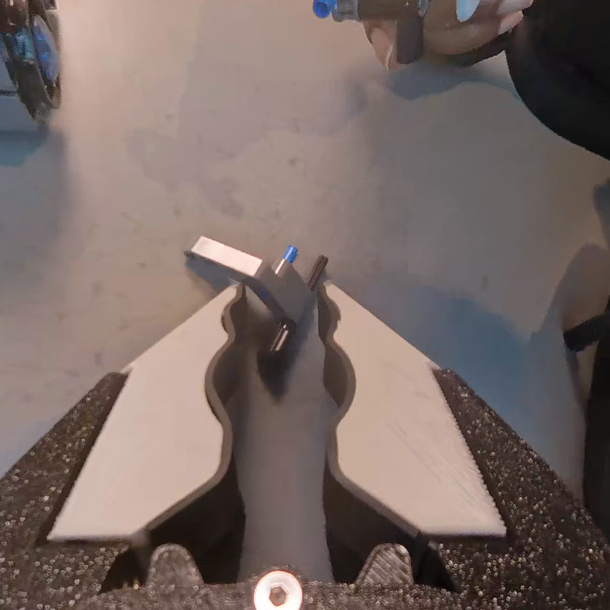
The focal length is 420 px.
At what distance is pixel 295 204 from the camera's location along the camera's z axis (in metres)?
0.183

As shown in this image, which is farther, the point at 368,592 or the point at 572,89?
the point at 572,89

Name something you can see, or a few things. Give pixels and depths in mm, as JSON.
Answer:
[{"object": "grey table", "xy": [169, 157], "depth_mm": 162}]

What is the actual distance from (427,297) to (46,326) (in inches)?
6.25

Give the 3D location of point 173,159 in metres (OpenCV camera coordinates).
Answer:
(-0.051, -0.054, 0.162)

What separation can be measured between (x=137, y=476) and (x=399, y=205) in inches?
7.03

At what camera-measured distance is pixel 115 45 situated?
0.537 ft

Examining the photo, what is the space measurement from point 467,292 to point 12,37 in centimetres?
20.1

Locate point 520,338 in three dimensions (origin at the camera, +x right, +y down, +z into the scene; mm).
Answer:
(114, 20, 227)

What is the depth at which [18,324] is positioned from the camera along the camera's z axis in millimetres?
124

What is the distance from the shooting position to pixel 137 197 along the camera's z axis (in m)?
0.152

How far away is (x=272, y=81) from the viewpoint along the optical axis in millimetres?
195

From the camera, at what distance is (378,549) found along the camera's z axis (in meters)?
0.059

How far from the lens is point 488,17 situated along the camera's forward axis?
0.658 feet

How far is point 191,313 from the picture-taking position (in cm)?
14.9

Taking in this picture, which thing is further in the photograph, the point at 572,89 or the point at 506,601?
the point at 572,89

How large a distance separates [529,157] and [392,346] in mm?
230
